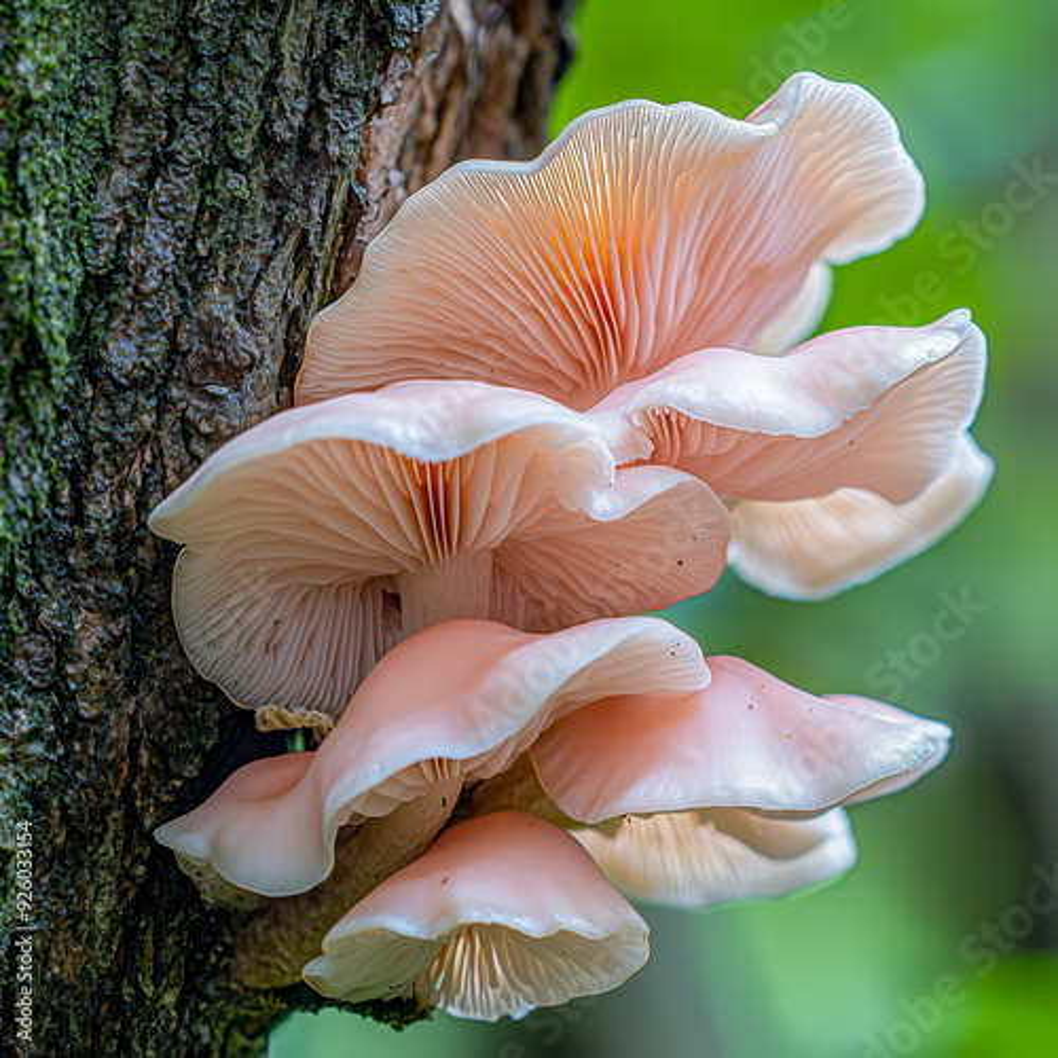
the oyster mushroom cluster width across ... 94 mm
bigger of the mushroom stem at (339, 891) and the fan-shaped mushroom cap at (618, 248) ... the fan-shaped mushroom cap
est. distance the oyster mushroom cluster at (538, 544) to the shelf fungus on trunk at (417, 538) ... 19 mm
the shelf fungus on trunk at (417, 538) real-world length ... 69 mm
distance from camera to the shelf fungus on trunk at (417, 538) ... 189 mm
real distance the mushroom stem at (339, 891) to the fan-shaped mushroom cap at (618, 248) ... 93 mm
